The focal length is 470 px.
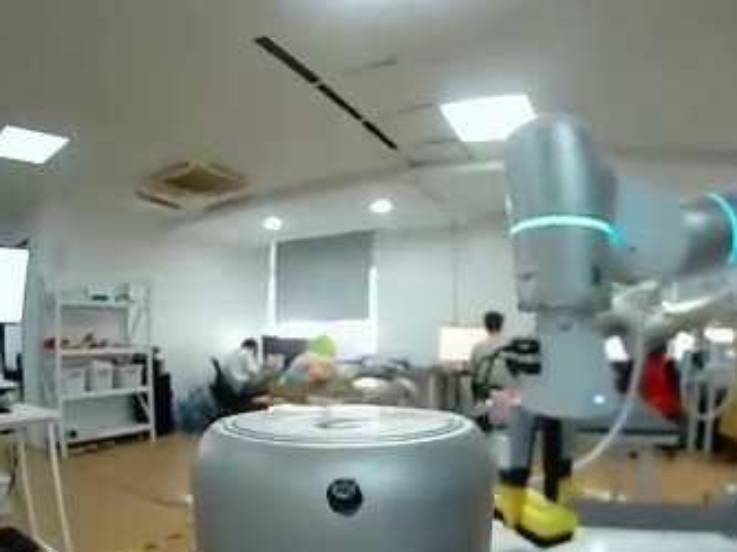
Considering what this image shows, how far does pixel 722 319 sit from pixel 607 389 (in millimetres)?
1269

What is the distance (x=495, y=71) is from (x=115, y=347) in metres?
4.29

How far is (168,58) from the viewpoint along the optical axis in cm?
235.0

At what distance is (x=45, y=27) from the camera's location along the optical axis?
69.67 inches

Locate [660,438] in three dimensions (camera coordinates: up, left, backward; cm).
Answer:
(-45.4, -91.5, -118.0)

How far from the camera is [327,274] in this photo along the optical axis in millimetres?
5662

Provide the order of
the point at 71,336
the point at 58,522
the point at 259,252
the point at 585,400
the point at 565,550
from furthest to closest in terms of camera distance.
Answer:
1. the point at 259,252
2. the point at 71,336
3. the point at 58,522
4. the point at 565,550
5. the point at 585,400

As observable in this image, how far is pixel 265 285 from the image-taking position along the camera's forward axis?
6315 millimetres

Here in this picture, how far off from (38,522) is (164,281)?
3.59 m

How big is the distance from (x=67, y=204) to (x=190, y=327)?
2.15 m

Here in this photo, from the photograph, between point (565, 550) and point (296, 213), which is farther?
point (296, 213)

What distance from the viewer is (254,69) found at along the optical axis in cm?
260.0

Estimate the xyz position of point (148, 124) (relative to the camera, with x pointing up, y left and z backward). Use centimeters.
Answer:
(119.5, 159.2, -310.0)

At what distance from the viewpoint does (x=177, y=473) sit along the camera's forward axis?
3.23m

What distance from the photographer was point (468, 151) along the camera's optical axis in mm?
3836

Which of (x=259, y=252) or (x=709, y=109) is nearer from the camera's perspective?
(x=709, y=109)

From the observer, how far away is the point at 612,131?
10.376 ft
